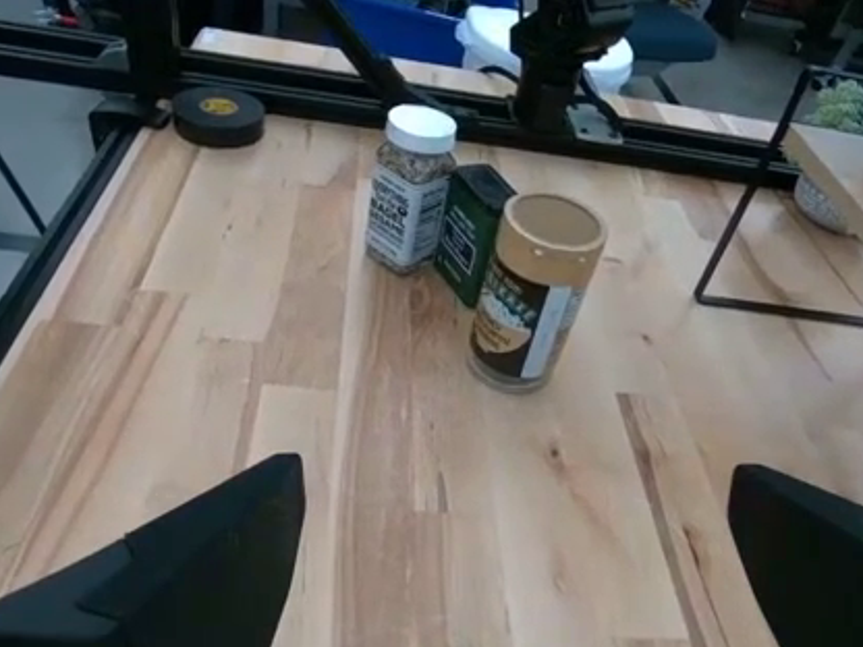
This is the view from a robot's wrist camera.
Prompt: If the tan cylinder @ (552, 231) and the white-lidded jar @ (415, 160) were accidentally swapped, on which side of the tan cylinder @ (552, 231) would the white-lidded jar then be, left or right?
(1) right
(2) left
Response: (1)

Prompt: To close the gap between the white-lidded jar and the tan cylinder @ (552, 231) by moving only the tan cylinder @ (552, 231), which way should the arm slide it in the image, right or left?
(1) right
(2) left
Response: (2)

